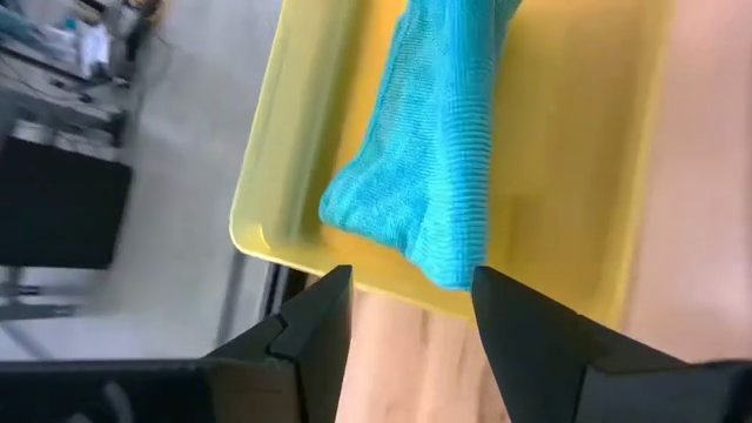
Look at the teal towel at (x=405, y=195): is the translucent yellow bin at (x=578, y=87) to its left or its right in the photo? right
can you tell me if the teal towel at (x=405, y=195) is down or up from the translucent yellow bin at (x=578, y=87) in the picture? down
